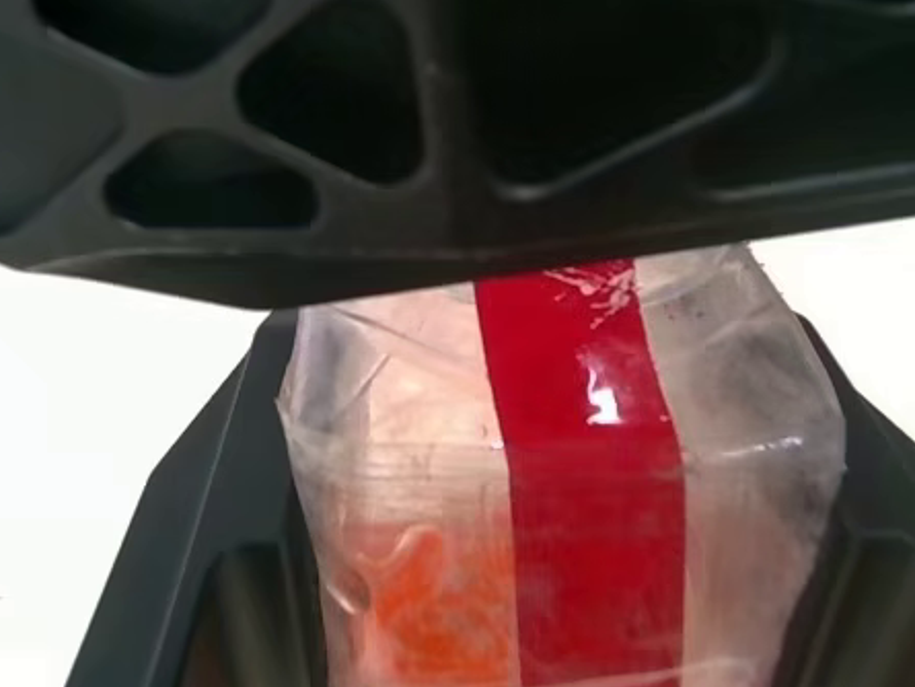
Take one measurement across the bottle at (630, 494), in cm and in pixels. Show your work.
Actual size ≈ 4.0 cm
Edges: (310, 534), (841, 468)
Apparent size = √((841 - 310)² + (534 - 468)²) = 535 px
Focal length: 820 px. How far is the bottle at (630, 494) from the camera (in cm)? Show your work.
Depth = focal length × actual size / apparent size = 820 × 4.0 / 535 = 6.1 cm
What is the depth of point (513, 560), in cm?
6.0
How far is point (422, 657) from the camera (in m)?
0.064
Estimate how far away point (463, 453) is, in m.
0.059
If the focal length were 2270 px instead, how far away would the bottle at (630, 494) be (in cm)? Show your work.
Depth = focal length × actual size / apparent size = 2270 × 4.0 / 535 = 17.0 cm
